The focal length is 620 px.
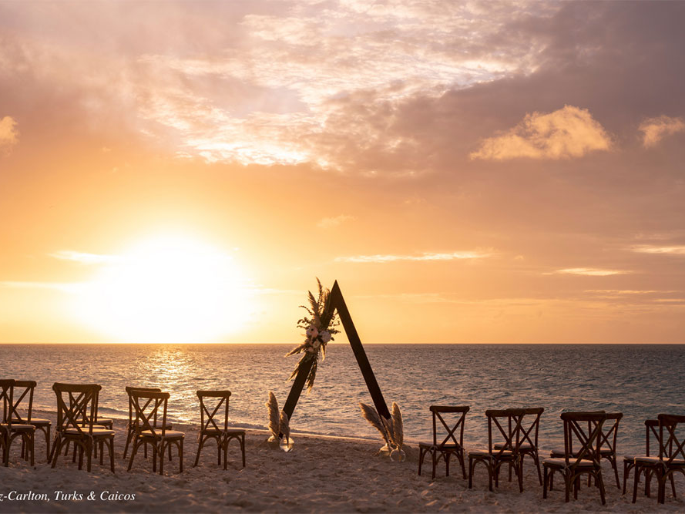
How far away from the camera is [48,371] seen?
231 ft

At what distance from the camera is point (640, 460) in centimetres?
1008

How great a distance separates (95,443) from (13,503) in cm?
309

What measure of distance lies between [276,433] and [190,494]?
14.7ft

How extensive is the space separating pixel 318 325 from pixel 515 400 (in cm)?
3354

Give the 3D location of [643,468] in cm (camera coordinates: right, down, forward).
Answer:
(511, 361, 1062)

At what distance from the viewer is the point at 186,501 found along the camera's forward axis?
322 inches

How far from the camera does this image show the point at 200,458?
38.1 ft

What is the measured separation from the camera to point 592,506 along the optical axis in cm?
951

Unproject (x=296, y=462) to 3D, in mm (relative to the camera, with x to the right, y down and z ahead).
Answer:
(-880, 3916, 11756)

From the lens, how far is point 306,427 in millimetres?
23349

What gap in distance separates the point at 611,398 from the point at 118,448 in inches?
1662

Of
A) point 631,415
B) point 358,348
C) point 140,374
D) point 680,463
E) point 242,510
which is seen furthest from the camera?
point 140,374

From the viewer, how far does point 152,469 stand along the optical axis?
10347 millimetres

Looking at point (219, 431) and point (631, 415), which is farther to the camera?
point (631, 415)

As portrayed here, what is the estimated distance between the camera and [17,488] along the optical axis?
8.07 meters

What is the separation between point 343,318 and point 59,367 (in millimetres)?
75000

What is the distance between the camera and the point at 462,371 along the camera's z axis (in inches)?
2929

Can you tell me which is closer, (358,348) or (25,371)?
(358,348)

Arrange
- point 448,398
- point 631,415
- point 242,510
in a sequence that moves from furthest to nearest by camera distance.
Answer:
point 448,398, point 631,415, point 242,510

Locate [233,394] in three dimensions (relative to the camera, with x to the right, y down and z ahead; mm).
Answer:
(-6984, 8776, 39404)

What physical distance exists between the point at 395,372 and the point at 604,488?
62.0 m

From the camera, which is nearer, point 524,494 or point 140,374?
point 524,494
